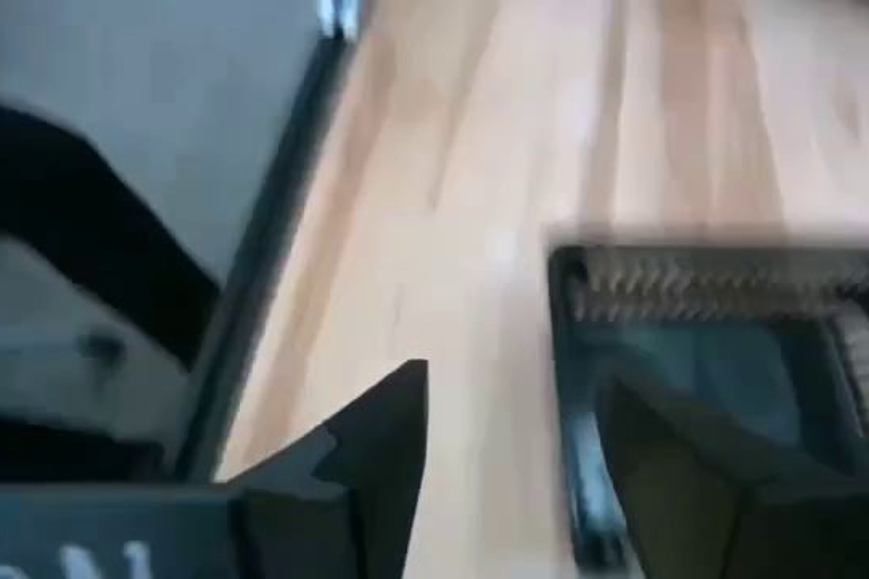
Relative to the hand, does the black basket at (815,336) fall on the left or right?

Right.

After a 18 cm push forward along its pointing axis, is the end effector still shy of the black basket at (815,336)? Reply YES or NO.

NO.

